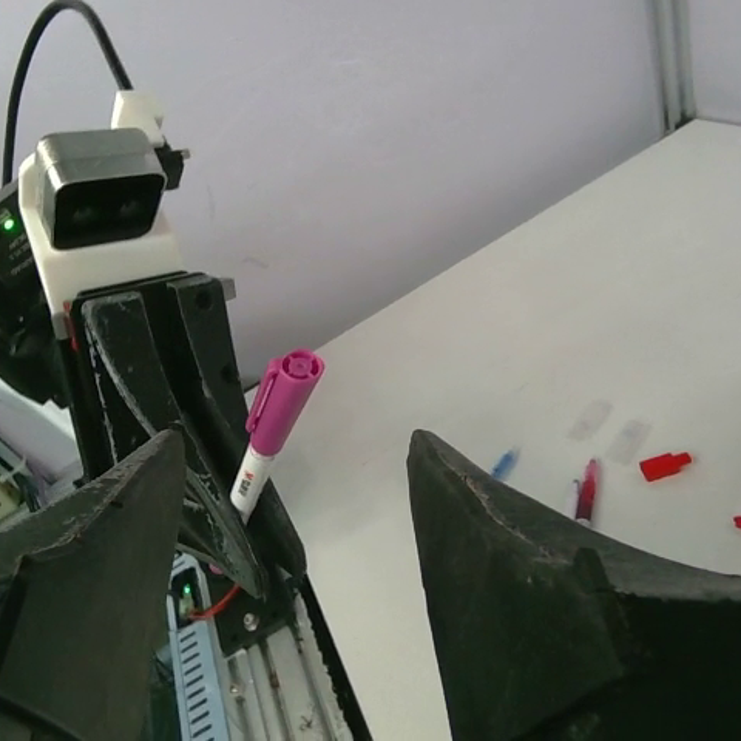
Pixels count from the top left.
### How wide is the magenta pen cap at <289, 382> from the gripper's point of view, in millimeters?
Around 14 mm.

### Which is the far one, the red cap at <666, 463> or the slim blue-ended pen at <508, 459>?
The slim blue-ended pen.

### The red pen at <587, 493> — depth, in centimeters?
Around 46.7 cm.

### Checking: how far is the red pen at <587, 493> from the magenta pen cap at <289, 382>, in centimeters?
Around 38.8 cm.

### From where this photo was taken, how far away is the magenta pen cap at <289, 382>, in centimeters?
Around 16.4 cm.

